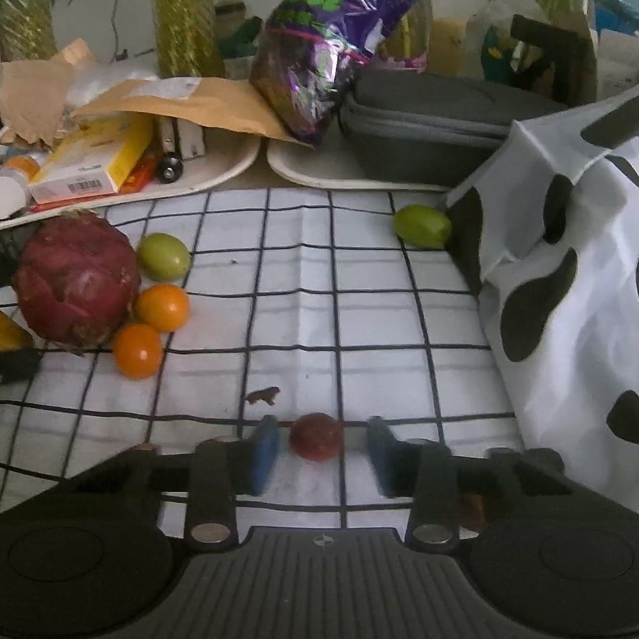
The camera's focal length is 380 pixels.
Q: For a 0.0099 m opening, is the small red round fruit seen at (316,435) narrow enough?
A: No
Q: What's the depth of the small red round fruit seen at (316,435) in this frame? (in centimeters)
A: 15.4 cm
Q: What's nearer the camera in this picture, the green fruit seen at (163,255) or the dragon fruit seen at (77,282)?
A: The dragon fruit
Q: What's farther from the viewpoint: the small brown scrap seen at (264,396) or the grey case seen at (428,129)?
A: The grey case
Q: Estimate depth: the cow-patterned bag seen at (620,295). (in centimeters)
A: 14.4 cm
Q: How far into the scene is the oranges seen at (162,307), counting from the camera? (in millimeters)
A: 188 mm
